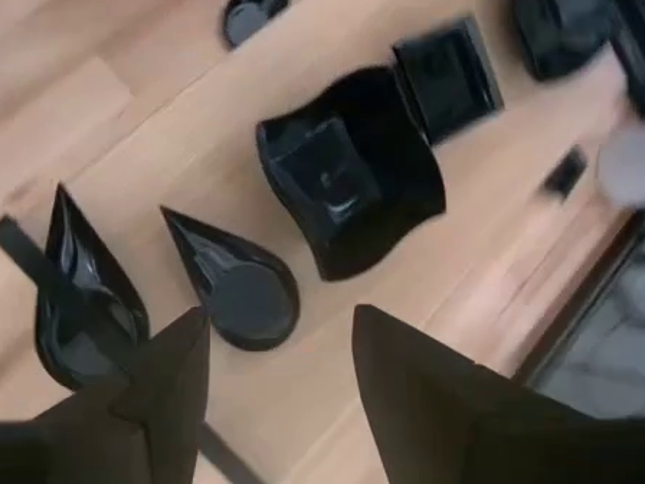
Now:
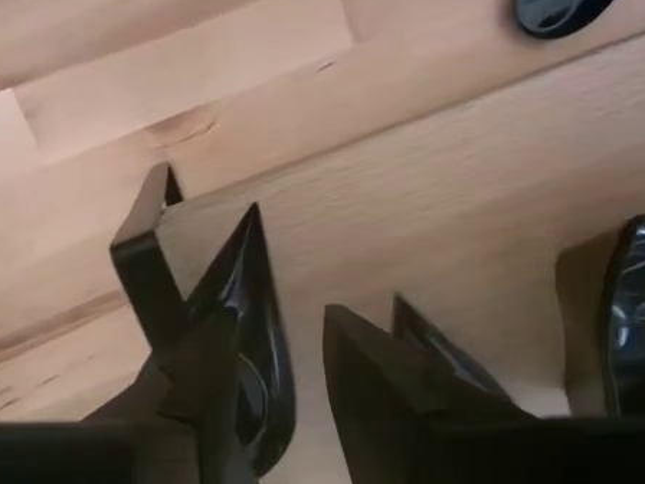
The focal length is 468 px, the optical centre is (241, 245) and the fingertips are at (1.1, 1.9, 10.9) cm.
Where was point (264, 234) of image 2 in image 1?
[74, 201]
